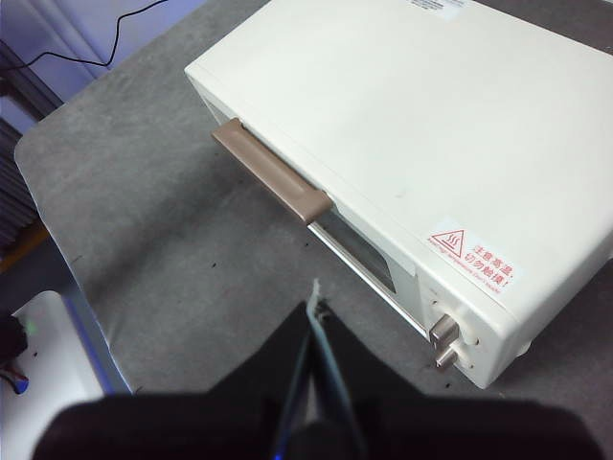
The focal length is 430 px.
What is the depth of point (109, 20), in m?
1.121
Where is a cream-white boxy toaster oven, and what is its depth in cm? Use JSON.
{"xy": [437, 131], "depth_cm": 29.8}
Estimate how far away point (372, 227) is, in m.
0.281
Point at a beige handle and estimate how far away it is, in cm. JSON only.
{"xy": [307, 201], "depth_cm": 31.4}
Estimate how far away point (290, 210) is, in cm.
32.1
